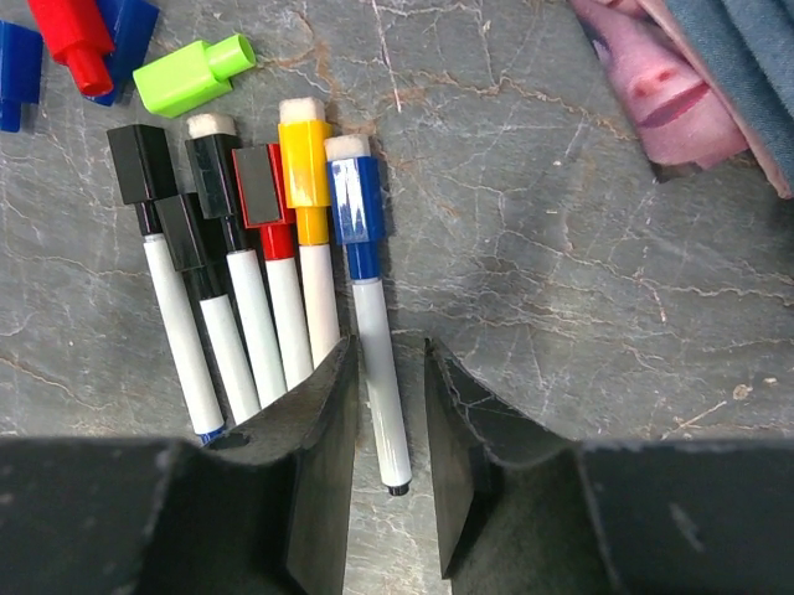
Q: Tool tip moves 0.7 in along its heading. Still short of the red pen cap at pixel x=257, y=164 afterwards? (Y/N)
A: Y
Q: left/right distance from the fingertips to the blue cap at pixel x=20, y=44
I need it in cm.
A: left by 11.6
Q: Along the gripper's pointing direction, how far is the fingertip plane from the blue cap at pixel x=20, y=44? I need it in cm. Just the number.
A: 7.6
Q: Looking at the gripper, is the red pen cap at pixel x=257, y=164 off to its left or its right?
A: left
